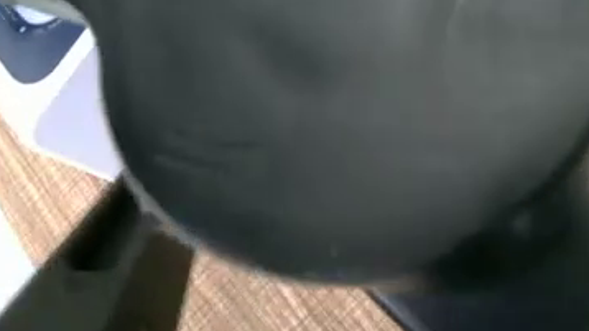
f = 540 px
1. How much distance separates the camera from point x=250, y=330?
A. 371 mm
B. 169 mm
B. 169 mm
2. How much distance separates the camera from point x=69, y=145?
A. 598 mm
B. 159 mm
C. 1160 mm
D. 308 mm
B. 159 mm
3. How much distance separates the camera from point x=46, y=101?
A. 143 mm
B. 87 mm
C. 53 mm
A. 143 mm
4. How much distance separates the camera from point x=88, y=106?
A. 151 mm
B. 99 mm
A. 151 mm
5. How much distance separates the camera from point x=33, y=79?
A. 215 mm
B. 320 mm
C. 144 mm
C. 144 mm
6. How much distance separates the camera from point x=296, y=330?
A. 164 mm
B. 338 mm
A. 164 mm
